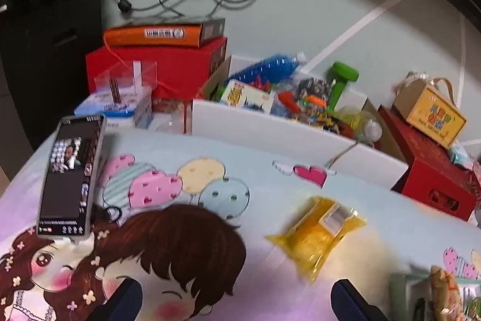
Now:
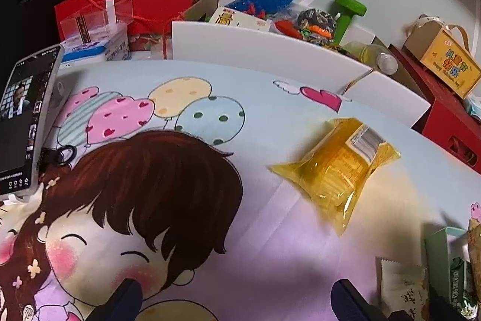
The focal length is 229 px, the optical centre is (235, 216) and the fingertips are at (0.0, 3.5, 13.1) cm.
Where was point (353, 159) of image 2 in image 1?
[323, 233]
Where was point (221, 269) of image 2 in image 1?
[230, 305]
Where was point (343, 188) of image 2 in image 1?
[314, 253]
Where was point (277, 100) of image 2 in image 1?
[274, 181]
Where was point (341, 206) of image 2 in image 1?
[313, 265]
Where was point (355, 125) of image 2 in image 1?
[328, 205]
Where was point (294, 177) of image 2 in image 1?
[282, 245]
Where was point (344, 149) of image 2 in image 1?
[317, 226]
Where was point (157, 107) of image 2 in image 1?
[184, 184]
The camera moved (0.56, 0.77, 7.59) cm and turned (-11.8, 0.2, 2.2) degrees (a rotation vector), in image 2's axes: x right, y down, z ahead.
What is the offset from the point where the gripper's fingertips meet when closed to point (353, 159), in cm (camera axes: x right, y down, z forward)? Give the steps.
Match in image 1: (323, 233)
Lens distortion: too large to triangulate
Depth by eye ≈ 13.6 cm
Right of the camera ≈ 7.9 cm
Down from the camera ≈ -3.8 cm
From the fingertips = (right, down, depth) − fingertips = (7.9, -3.8, 13.6) − (0.0, 3.5, 13.1) = (7.9, -7.3, 0.5) cm
If I closed now, would that point be between the fingertips? no
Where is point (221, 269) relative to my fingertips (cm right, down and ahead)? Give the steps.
Match in image 1: (230, 305)
Lens distortion: too large to triangulate
Depth by eye ≈ 13.7 cm
Right of the camera = (x − centre x) × depth ÷ focal length = (221 − 235) × 13.7 ÷ 229 = -0.8 cm
Down from the camera = (y − centre y) × depth ÷ focal length = (269 − 216) × 13.7 ÷ 229 = 3.2 cm
From the fingertips = (right, down, depth) − fingertips = (-0.8, 3.2, 13.7) − (0.0, 3.5, 13.1) = (-0.8, -0.3, 0.6) cm
If I closed now, would that point be between the fingertips? maybe
